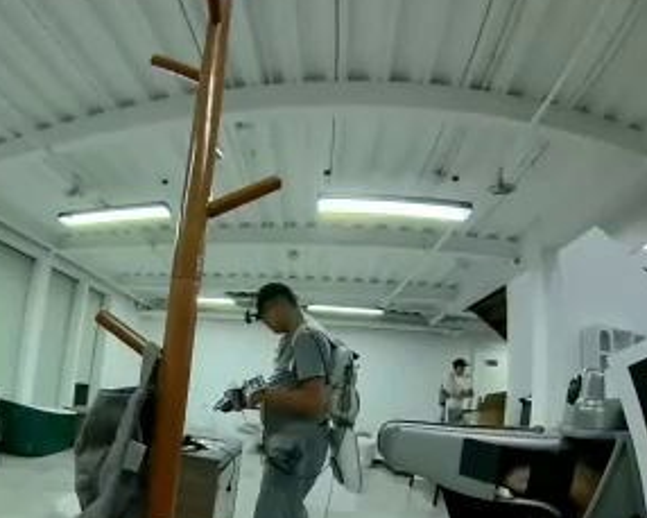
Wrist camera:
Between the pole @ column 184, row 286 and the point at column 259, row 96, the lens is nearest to the pole @ column 184, row 286.
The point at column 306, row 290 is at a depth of 5.8 metres.
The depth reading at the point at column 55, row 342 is 4.2 metres.
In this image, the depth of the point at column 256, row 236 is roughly 4.5 metres.
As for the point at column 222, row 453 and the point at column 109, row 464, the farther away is the point at column 222, row 453.
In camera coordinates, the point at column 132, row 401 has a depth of 0.3 metres.
